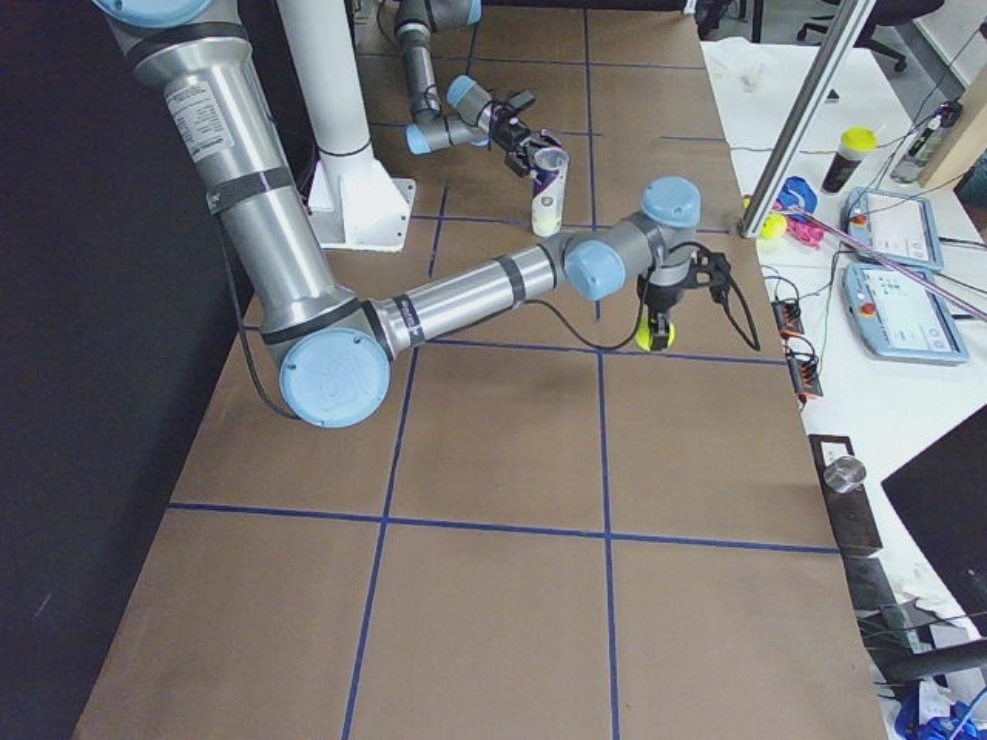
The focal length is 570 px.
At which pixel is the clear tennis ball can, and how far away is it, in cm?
(551, 168), 128.8 cm
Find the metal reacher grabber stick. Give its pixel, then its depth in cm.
(881, 258), 149.5 cm
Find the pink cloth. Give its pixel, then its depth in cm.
(808, 233), 157.2 cm
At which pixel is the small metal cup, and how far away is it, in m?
(842, 475), 1.081 m
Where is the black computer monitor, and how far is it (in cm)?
(939, 494), 89.2 cm
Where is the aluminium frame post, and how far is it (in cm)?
(845, 30), 102.2 cm
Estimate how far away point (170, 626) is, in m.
0.923
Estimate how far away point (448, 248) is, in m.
1.417
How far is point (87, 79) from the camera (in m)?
0.842
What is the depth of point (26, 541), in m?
0.827
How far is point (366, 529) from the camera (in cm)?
101.2
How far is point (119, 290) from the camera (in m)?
0.979
